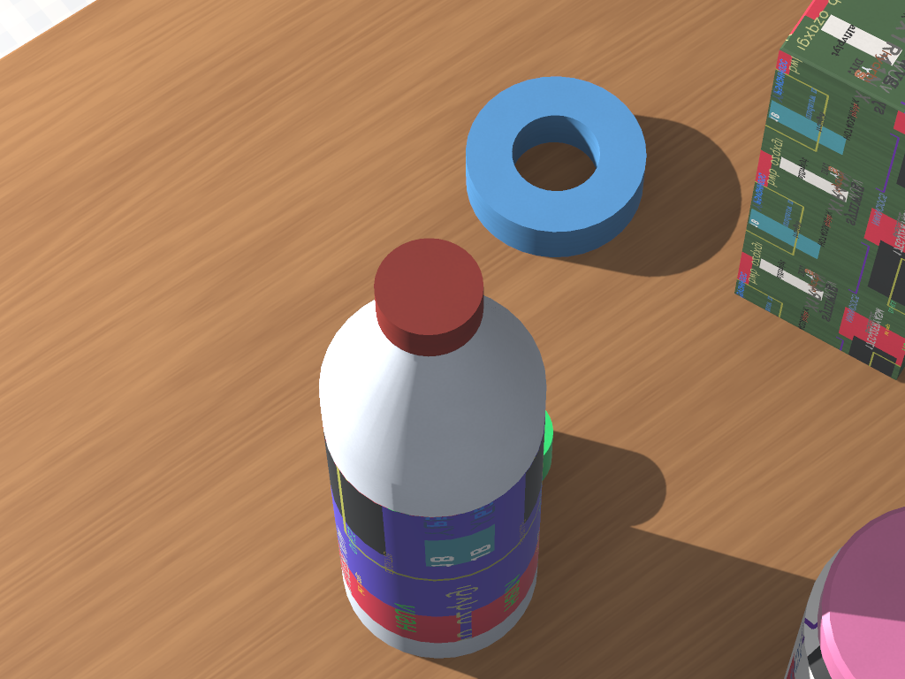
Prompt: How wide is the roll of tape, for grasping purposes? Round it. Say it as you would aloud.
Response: Six centimetres.

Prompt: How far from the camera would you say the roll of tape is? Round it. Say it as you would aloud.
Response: Ninety-six centimetres.

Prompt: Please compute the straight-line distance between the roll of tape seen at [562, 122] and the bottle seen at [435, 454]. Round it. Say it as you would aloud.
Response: Twenty-four centimetres.

